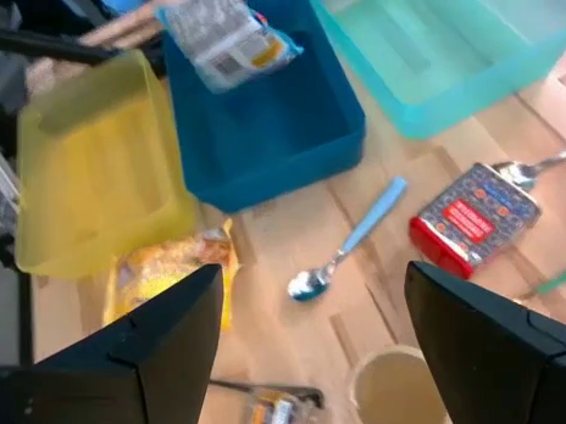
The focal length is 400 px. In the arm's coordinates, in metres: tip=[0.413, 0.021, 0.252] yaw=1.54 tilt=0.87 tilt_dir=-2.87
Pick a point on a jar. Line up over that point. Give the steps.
Jar: pixel (392, 390)
Where the gripper would land: (386, 353)
Error right in the image ≈ 0.001 m
Error up in the image ≈ -0.020 m
Image right, in the arm's axes = (cos(yaw), sin(yaw)) = (cos(1.54), sin(1.54)) = (0.031, 1.000)
Image up, in the arm's axes = (-sin(yaw), cos(yaw)) = (-1.000, 0.031)
Move = error right × image right + error up × image up = 0.001 × (0.031, 1.000) + (-0.020) × (-1.000, 0.031) = (0.020, 0.000) m
Target = tip + move = (0.413, 0.021) + (0.020, 0.000) = (0.433, 0.021) m
Length of the move = √(0.020² + 0.000²) = 0.02000 m
Already lined up (within 0.02 m)? 0.02000 ≥ 0.02, so no
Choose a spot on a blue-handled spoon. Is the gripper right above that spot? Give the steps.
Blue-handled spoon: pixel (348, 249)
Where the gripper would land: (386, 353)
Error right in the image ≈ -0.035 m
Error up in the image ≈ 0.110 m
Image right, in the arm's axes = (cos(yaw), sin(yaw)) = (cos(1.54), sin(1.54)) = (0.031, 1.000)
Image up, in the arm's axes = (-sin(yaw), cos(yaw)) = (-1.000, 0.031)
Move = error right × image right + error up × image up = -0.035 × (0.031, 1.000) + 0.110 × (-1.000, 0.031) = (-0.111, -0.032) m
Target = tip + move = (0.413, 0.021) + (-0.111, -0.032) = (0.302, -0.011) m
Length of the move = √((-0.111)² + (-0.032)²) = 0.116 m
Lined up (within 0.02 m)? 0.116 ≥ 0.02, so no
